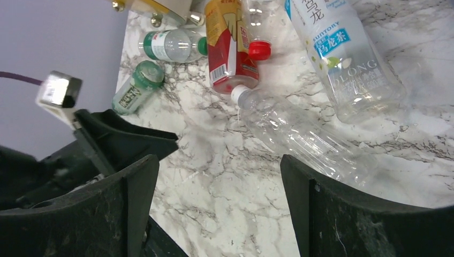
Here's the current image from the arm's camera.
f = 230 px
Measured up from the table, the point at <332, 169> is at 0 centimetres.
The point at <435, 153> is 0 centimetres above the table.
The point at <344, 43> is 6 centimetres above the table.
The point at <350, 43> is 6 centimetres above the table.
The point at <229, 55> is 6 centimetres above the table.
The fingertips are 20 centimetres off the table.
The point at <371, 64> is 6 centimetres above the table.
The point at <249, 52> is 4 centimetres above the table.
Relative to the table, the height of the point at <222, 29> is 6 centimetres.
